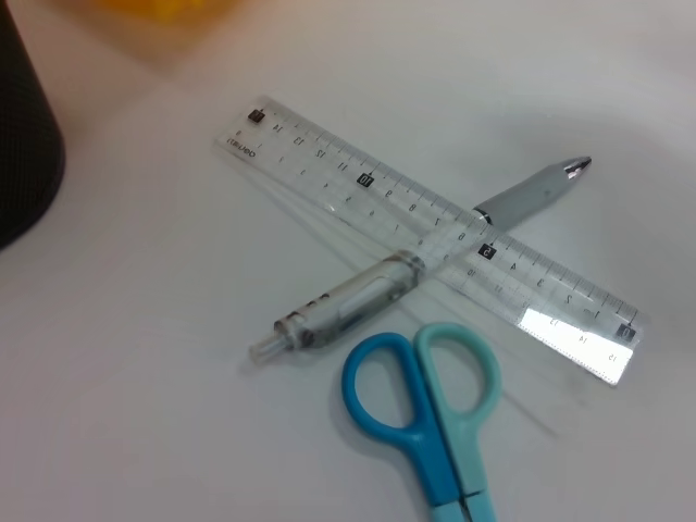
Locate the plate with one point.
I don't see the plate anywhere in the frame.
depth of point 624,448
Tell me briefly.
Approximately 21.8 centimeters.
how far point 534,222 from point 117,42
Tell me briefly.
Around 17.6 centimeters, point to point.
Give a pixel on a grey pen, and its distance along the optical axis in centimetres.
359,300, 21.8 centimeters
